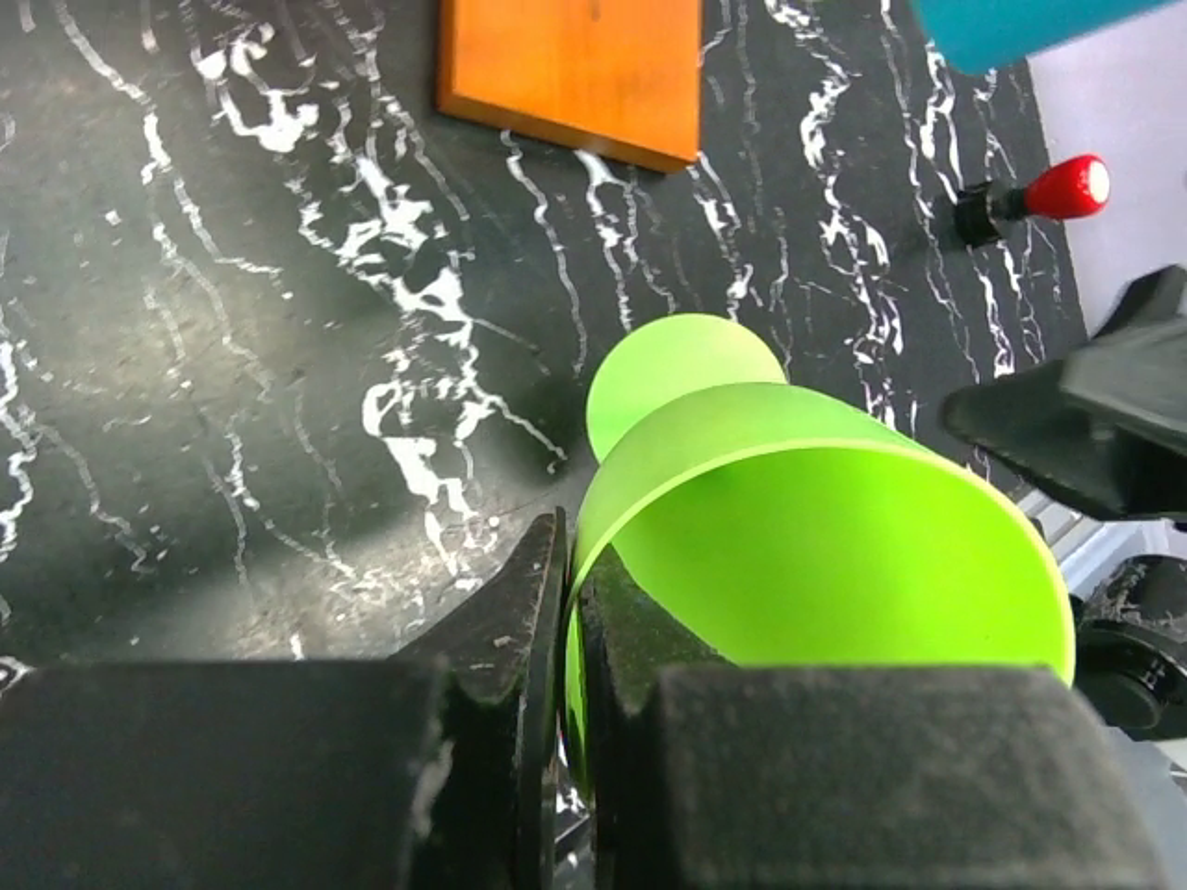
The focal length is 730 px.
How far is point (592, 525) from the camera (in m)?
0.116
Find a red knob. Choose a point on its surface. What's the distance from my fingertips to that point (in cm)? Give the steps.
Where the fingertips would meet: at (570, 542), depth ~ 14.9 cm
Red knob: at (1072, 190), depth ~ 41.8 cm
Forward = object depth - fingertip depth = 41.8 - 14.9 = 26.9 cm
Right of the fingertips ~ 28.9 cm
Down from the fingertips ~ -17.0 cm
Total distance = sqrt(forward**2 + right**2 + down**2) = sqrt(26.9**2 + 28.9**2 + (-17.0)**2) = 43.0 cm
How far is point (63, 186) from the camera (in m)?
0.234
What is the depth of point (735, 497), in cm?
17.9
